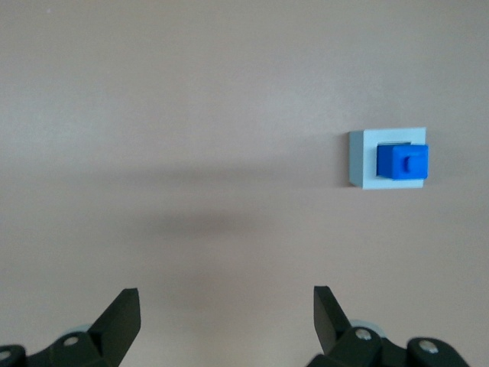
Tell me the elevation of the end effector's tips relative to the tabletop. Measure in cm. 39.3 cm
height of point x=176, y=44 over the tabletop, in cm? 0.0 cm
